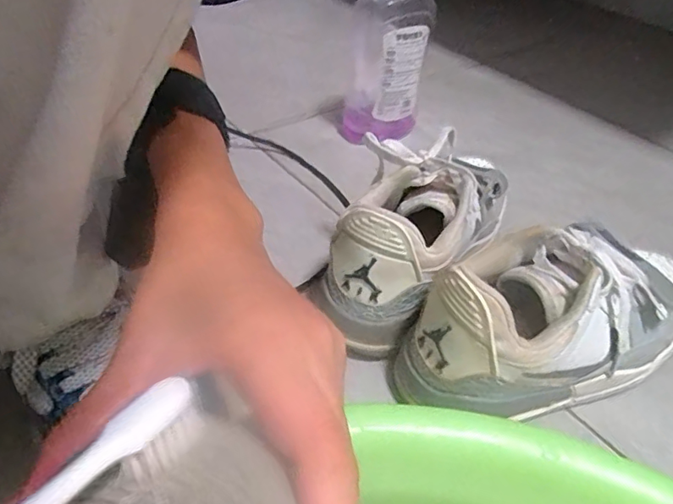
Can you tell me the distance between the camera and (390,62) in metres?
0.527

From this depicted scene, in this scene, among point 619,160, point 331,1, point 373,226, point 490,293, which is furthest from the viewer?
point 331,1

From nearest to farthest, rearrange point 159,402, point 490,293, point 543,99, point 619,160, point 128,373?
point 159,402, point 128,373, point 490,293, point 619,160, point 543,99

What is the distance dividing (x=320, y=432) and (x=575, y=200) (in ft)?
1.656

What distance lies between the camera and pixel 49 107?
0.463 feet

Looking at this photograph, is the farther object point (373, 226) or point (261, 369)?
point (373, 226)

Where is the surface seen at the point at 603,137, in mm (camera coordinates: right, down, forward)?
(317, -136, 633)

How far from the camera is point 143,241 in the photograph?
27.2cm

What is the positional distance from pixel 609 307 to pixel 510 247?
0.067m

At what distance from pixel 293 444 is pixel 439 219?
0.249 metres

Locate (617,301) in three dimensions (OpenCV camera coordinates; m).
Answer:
(0.170, 0.030, 0.321)

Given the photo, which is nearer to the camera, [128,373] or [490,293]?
[128,373]

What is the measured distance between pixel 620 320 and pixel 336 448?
0.846 ft

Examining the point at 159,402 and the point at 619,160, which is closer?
the point at 159,402

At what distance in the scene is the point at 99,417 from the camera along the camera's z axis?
0.151 metres

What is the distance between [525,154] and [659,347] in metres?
0.311

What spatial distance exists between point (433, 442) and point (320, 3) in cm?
88.0

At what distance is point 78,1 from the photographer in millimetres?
120

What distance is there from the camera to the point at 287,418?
13.7 centimetres

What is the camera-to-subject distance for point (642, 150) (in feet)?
2.004

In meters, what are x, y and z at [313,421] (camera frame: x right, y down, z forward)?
(-0.006, 0.043, 0.135)

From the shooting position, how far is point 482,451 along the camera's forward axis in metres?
0.188

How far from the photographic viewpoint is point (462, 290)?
280 millimetres
